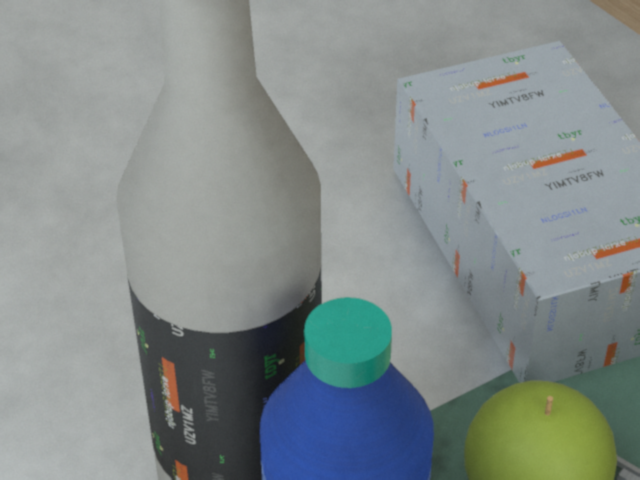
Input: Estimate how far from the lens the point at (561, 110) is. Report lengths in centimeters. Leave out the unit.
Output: 73.3
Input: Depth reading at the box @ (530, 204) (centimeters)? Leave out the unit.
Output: 68.3
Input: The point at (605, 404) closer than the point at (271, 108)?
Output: no
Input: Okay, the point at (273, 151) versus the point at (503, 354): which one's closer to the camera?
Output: point at (273, 151)
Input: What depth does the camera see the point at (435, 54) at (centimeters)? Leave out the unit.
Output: 87.6
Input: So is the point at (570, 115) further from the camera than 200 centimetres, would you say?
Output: no
